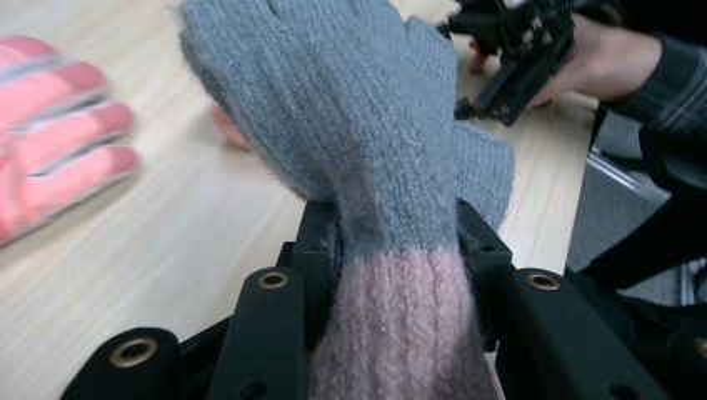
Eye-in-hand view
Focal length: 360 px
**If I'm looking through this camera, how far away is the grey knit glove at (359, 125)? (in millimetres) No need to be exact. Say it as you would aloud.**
Eighty-six millimetres

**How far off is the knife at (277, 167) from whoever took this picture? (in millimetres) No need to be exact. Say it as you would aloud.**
Knife not visible

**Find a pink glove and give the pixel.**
(57, 125)

